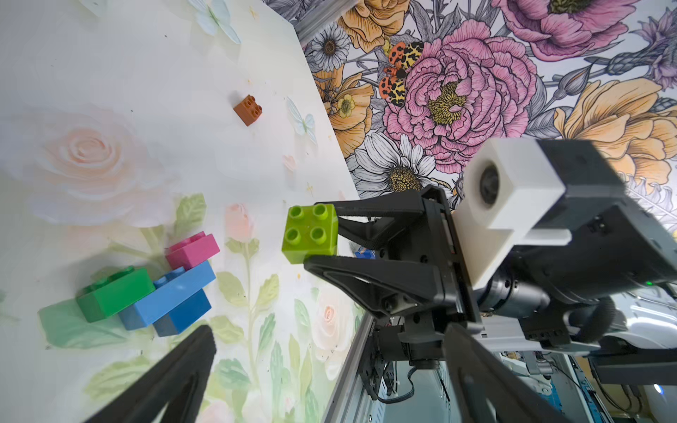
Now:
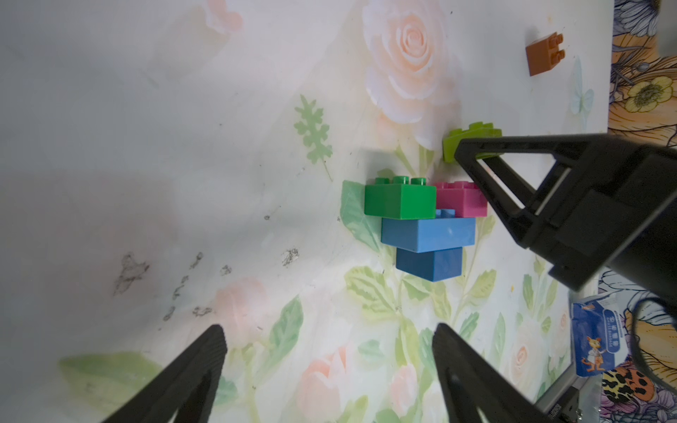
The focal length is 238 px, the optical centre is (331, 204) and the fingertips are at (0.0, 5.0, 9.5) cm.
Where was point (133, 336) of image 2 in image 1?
out of view
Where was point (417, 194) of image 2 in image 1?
[116, 288]
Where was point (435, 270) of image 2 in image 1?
[180, 325]
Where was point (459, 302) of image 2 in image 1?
[249, 317]
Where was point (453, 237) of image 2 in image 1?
[187, 289]
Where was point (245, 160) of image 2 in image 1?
out of view
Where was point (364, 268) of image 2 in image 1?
[112, 366]
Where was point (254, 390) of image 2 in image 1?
out of view
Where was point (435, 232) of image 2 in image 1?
[162, 298]
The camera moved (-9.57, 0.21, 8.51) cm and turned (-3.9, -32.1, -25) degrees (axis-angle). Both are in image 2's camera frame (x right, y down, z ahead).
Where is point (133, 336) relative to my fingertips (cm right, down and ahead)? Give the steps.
In image 1: out of view, so can't triangulate
Estimated depth ≈ 10.0 cm
Right of the camera ≈ -8.3 cm
Down from the camera ≈ 5.2 cm
From the fingertips = (right, down, depth) - fingertips = (-8.3, 5.2, 10.0) - (0.0, 5.0, 9.5) = (-8.3, 0.2, 0.5) cm
Between the fingers? no
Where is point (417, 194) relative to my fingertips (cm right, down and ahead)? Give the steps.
In image 1: (116, 288)
Lens distortion: small
With the camera's turn undone = (116, 288) rotated by (3.9, 32.1, 25) degrees = (280, 203)
Shift in x = 280 - 417 = -137 px
Pixels from centre = 280 - 331 = -51 px
Depth = (focal length × move right - pixels from centre × move ahead) / shift = (238 × (-9.57) - (-51) × 8.51) / (-137) = (-2277.66 - (-434.01)) / (-137) = -1843.65 / (-137) = 13.5 cm
Right of the camera = (x - centre x) × depth / focal length = (417 - 331) × 13.5 / 238 = 4.9 cm
Down from the camera = (y - centre y) × depth / focal length = (194 - 204) × 13.5 / 238 = -0.6 cm
From the fingertips = (right, down, depth) - fingertips = (4.9, -0.6, 13.5) - (0.0, 5.0, 9.5) = (4.9, -5.6, 4.0) cm
Between the fingers? no
